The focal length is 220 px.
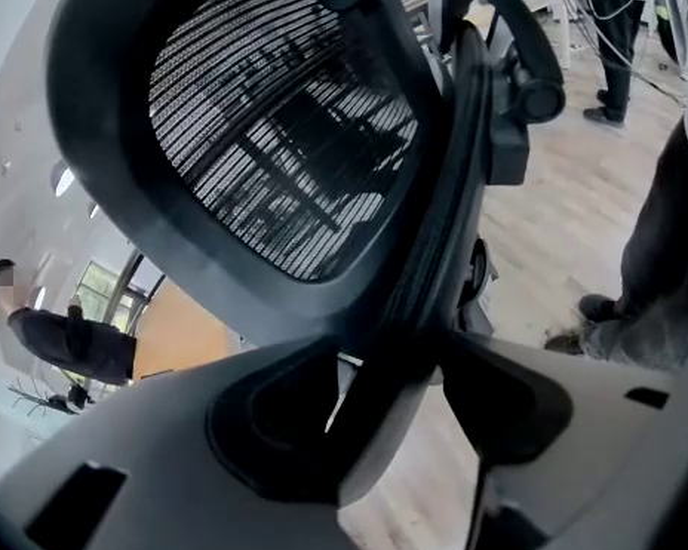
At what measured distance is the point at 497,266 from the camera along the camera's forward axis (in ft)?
3.079

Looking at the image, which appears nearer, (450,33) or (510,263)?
(450,33)

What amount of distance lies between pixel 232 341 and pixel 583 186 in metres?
1.715

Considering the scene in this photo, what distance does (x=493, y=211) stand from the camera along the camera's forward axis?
104.1 centimetres

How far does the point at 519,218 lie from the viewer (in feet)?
3.046

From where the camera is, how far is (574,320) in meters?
0.646

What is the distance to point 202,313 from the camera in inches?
29.90

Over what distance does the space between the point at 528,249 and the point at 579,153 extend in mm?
806

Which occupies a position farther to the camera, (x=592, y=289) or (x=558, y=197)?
(x=558, y=197)

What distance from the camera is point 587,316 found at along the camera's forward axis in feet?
1.995

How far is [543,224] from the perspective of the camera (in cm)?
83.5

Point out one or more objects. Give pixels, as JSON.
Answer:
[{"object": "mesh backrest", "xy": [275, 108]}]

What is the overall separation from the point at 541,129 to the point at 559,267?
43.01 inches

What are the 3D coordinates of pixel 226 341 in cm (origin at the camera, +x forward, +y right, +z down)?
(61.1, -32.6, 18.9)

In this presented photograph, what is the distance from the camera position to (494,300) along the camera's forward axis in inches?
35.57

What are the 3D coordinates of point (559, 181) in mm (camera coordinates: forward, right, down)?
(819, 1205, -484)

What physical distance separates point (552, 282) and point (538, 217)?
372 mm
